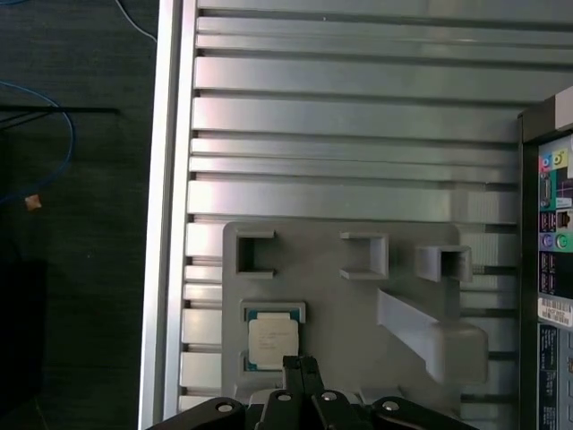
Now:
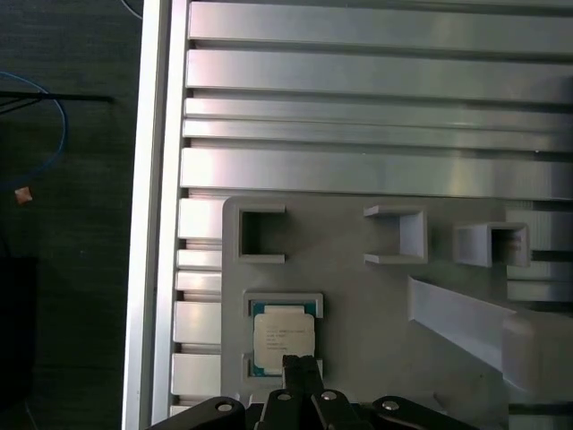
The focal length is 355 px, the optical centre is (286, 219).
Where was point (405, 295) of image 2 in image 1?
[375, 304]
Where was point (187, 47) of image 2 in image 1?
[193, 96]
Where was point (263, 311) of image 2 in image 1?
[256, 317]
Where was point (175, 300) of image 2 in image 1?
[183, 308]
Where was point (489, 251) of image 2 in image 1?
[439, 269]
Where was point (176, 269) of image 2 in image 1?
[184, 281]
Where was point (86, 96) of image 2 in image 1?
[93, 108]
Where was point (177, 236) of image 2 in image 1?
[185, 255]
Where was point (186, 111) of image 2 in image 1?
[192, 149]
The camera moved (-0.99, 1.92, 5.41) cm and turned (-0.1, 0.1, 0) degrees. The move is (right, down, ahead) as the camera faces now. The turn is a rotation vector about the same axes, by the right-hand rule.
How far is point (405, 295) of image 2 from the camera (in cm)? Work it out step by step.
Same point in image 1: (375, 304)
Lens distortion: small
Without the rotation = (375, 304) rotated by (0.1, -0.1, 0) degrees = (374, 303)
Parallax in x = 374 - 405 = -31 px
Pixels from centre = 374 - 286 = 88 px
Depth = (focal length · move right - pixels from centre · move ahead) / parallax = (355 · (-0.99) - 88 · 5.41) / (-31) = (-351.45 - 476.08) / (-31) = -827.53 / (-31) = 26.7 cm
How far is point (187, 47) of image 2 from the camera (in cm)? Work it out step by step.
Same point in image 1: (193, 96)
Lens distortion: small
Without the rotation = (193, 96) rotated by (0.1, -0.1, 0) degrees = (192, 95)
Parallax in y = 95 - 47 = 48 px
Pixels from centre = 95 - 219 = -124 px
Depth = (focal length · move down - pixels from centre · move ahead) / parallax = (355 · 1.92 - (-124) · 5.41) / 48 = (681.6 - (-670.84)) / 48 = 1352.44 / 48 = 28.2 cm
